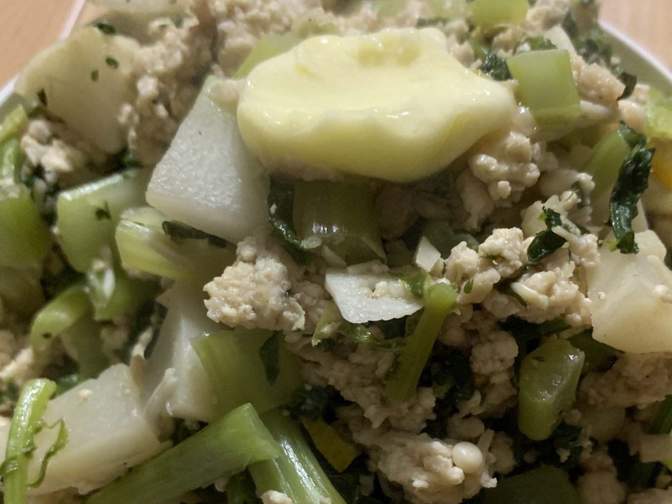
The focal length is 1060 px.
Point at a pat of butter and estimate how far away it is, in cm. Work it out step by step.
Location: (368, 106)
Edges: (237, 108), (513, 102)
Span in pixels = sqrt((513 - 237)^2 + (108 - 102)^2) = 276 px
True span: about 4.5 cm
Distance from the camera = focal length * true span / span in pixels = 1060 * 4.5 / 276 = 17.3 cm
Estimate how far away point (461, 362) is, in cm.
17.4
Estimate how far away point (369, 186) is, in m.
0.18
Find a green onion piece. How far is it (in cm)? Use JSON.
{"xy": [168, 476], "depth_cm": 17.8}
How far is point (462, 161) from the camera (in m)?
0.18
